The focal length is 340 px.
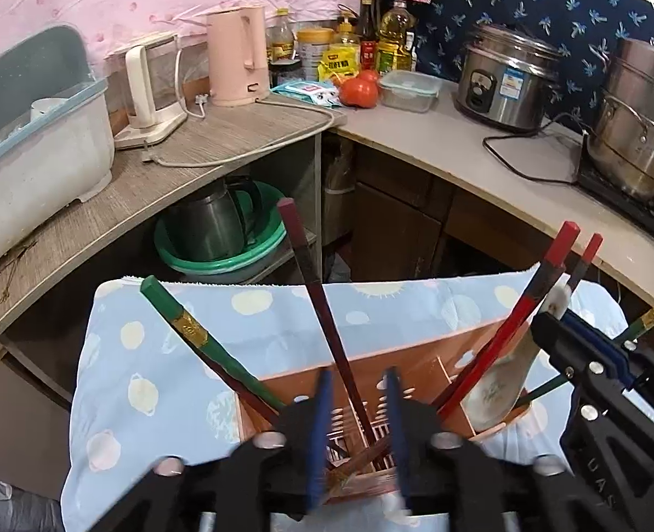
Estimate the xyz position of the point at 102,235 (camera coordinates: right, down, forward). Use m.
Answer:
(-0.321, -0.049, 0.403)

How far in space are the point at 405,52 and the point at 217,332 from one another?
3.059ft

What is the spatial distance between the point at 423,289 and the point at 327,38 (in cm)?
76.4

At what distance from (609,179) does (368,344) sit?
2.043 ft

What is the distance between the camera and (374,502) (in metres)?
0.234

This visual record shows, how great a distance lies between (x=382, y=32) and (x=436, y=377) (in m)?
0.959

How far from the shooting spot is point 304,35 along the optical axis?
2.554ft

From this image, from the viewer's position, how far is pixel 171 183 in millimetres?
482

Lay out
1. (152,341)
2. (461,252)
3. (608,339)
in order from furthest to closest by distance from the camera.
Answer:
1. (461,252)
2. (152,341)
3. (608,339)

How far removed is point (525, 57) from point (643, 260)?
51.3 cm

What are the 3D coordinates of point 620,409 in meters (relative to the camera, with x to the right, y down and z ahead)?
(0.102, 0.049, 0.076)

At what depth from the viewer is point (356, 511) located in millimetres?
229

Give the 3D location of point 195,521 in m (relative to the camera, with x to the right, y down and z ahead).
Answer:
(-0.035, 0.062, 0.061)

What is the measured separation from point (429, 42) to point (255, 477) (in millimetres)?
1305

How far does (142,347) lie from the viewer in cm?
32.8

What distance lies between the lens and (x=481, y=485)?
2.18 inches

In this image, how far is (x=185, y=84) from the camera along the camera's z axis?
71.5 cm

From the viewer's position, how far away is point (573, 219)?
1.549ft

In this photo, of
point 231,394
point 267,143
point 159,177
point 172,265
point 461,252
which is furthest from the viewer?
point 461,252

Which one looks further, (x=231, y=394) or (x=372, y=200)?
(x=372, y=200)

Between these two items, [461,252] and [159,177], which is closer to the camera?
[159,177]

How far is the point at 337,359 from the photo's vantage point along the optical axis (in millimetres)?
174

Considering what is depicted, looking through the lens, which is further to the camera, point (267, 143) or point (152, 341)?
point (267, 143)
